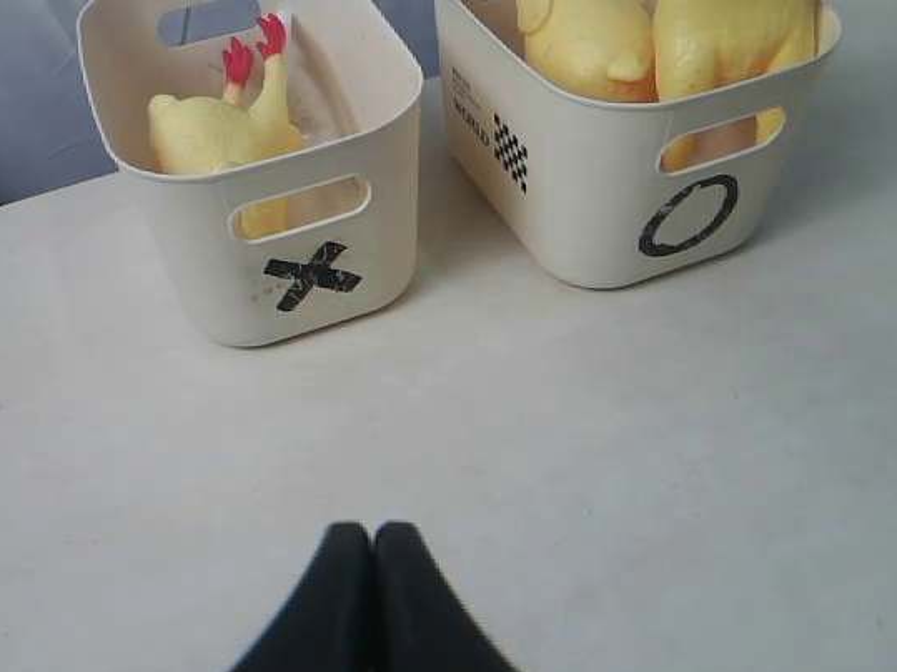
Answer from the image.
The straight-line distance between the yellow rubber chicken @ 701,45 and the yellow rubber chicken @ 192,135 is 29.3cm.
